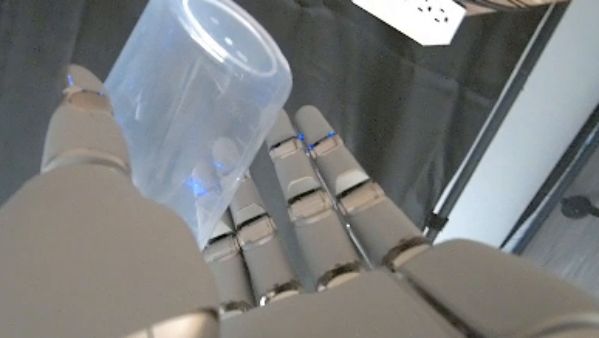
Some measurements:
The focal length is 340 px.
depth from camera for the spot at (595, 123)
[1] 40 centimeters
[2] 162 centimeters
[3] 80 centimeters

[2] 162 centimeters

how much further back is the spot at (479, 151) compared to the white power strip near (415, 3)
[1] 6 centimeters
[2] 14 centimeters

[2] 14 centimeters

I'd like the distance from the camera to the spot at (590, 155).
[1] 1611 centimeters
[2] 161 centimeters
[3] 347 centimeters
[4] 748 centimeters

[2] 161 centimeters

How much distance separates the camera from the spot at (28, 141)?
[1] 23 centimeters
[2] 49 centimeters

[2] 49 centimeters

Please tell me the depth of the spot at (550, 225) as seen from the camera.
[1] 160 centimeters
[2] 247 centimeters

[1] 160 centimeters

